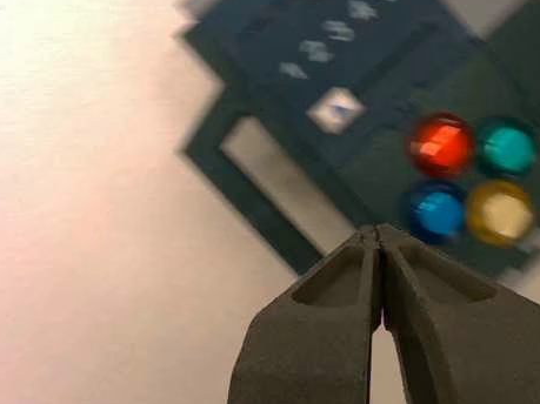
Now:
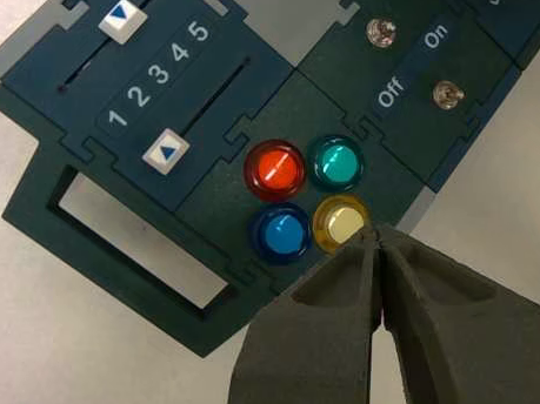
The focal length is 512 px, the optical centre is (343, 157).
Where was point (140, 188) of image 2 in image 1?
[307, 143]
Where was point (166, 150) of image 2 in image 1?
[337, 109]
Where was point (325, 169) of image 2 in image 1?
[493, 152]
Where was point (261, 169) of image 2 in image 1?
[426, 142]
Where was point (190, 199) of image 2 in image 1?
[352, 160]
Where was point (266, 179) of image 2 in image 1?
[429, 152]
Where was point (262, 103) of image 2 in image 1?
[438, 73]
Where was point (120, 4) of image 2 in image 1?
out of view
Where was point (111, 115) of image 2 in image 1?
[290, 67]
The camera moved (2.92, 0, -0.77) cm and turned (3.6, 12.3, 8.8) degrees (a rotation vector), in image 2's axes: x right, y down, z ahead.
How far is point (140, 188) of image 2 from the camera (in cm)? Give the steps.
Match in image 1: (307, 143)
Lens distortion: small
Corrected for the turn = (307, 143) rotated by (-3.6, -12.3, -8.8) degrees = (194, 190)
Parallax in x = 194 - 140 = 54 px
Pixels from centre = 194 - 343 = -149 px
Depth = (focal length × move right - pixels from centre × move ahead) / parallax = (512 × 2.92 - (-149) × (-0.77)) / 54 = (1495.04 - 114.73) / 54 = 1380.31 / 54 = 25.6 cm
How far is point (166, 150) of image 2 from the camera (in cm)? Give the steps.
Match in image 1: (337, 109)
Lens distortion: small
Corrected for the turn = (337, 109) rotated by (-3.6, -12.3, -8.8) degrees = (221, 151)
Parallax in x = 221 - 166 = 55 px
Pixels from centre = 221 - 343 = -122 px
Depth = (focal length × move right - pixels from centre × move ahead) / parallax = (512 × 2.92 - (-122) × (-0.77)) / 55 = (1495.04 - 93.94) / 55 = 1401.1 / 55 = 25.5 cm
